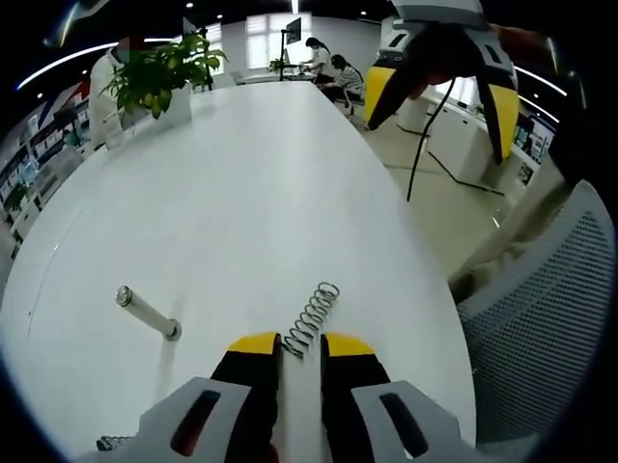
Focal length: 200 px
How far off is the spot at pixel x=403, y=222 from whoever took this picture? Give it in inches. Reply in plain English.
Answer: Measured from the camera, the spot at pixel x=403, y=222 is 7.7 in away.
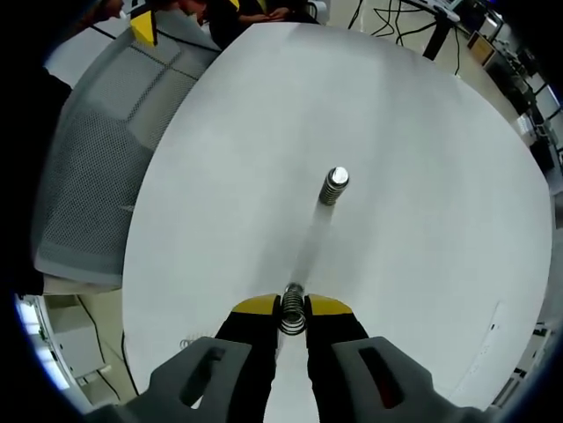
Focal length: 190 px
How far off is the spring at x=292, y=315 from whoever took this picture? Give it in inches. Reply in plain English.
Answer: Measured from the camera, the spring at x=292, y=315 is 4.0 in away.
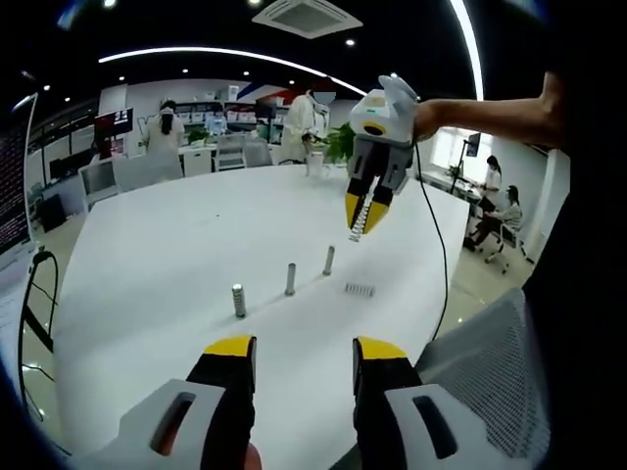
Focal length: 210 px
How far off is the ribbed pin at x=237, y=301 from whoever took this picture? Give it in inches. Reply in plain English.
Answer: Measured from the camera, the ribbed pin at x=237, y=301 is 10.2 in away.
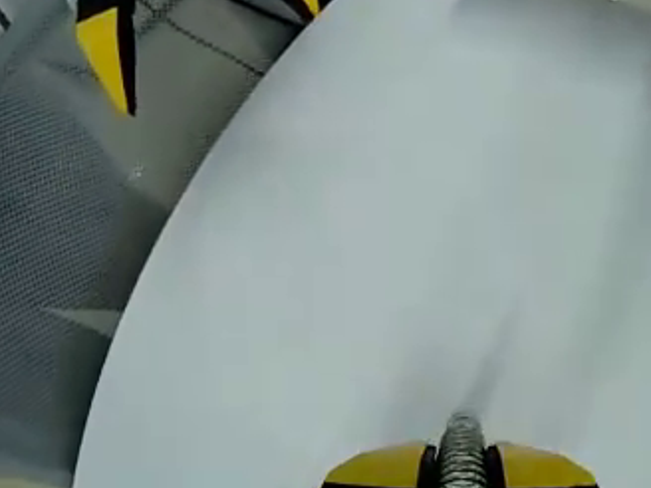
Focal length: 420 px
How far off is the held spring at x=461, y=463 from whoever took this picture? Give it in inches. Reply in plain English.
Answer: Measured from the camera, the held spring at x=461, y=463 is 4.1 in away.
